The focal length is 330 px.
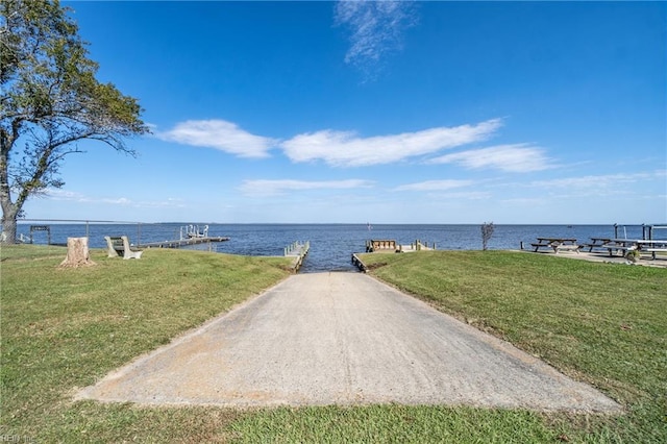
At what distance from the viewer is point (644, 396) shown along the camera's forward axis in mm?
3643

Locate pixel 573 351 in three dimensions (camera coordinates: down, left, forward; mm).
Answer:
(1954, -3618, 4941)

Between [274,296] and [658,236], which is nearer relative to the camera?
[274,296]

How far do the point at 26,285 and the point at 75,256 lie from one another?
2337 mm

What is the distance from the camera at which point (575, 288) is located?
29.9 feet

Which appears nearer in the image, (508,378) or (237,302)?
(508,378)

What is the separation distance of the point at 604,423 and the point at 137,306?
8.00m

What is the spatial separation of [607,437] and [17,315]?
8.93m

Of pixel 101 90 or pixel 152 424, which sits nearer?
pixel 152 424

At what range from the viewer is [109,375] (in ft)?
14.0

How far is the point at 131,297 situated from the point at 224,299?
220 centimetres

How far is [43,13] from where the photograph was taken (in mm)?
12852

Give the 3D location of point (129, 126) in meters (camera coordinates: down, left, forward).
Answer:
(-4.80, 10.25, 16.50)

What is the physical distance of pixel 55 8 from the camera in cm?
1365

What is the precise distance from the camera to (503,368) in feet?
15.0

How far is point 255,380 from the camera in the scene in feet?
13.6

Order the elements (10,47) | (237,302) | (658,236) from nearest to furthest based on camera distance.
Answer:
1. (237,302)
2. (10,47)
3. (658,236)

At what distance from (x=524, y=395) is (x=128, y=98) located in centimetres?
1960

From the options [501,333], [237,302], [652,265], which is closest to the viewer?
[501,333]

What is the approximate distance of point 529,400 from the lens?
12.0 feet

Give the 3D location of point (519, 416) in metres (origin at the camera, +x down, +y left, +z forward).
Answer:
(1.97, -1.89, 3.33)

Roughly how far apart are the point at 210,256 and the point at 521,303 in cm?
1369

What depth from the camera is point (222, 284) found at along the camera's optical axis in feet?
35.4
